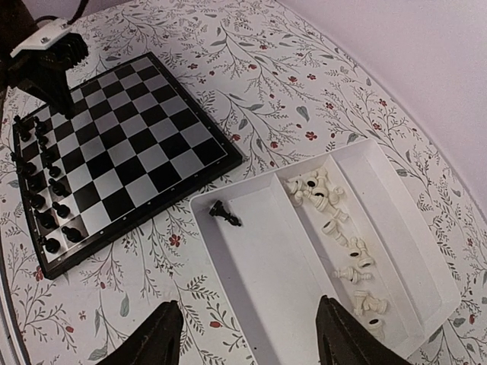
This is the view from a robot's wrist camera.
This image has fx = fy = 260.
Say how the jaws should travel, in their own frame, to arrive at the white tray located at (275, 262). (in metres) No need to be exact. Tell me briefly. It's 0.03 meters right, 0.11 meters down and 0.15 meters forward.
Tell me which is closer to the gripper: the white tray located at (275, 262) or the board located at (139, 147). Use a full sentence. The jaws are nearer to one of the white tray and the board, namely the white tray.
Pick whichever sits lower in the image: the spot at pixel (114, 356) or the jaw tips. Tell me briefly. The spot at pixel (114, 356) is lower in the image.
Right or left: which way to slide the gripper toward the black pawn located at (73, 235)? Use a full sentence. From the hand's current position, the black pawn located at (73, 235) is to the left.
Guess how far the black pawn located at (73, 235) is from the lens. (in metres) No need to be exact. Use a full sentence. The depth at the black pawn located at (73, 235) is 0.24 meters.
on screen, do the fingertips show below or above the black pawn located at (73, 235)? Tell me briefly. In the picture, the fingertips are below the black pawn located at (73, 235).
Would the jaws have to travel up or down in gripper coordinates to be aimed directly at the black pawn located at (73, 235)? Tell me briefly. Go down.
